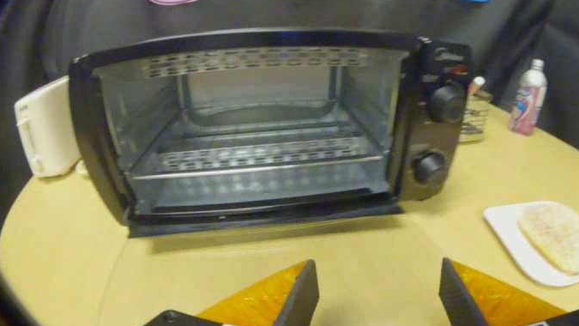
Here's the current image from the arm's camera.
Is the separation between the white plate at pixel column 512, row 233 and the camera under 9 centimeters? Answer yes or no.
No.
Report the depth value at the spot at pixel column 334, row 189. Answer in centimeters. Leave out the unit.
27
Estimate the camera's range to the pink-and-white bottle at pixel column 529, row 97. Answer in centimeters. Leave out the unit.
42
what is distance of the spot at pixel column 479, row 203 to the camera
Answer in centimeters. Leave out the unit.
28
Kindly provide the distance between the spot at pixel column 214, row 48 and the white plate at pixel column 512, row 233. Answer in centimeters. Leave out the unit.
33
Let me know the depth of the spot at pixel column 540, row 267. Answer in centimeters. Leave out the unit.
16
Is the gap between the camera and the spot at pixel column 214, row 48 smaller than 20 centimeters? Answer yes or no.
Yes.
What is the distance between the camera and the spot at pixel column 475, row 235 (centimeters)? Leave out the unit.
23
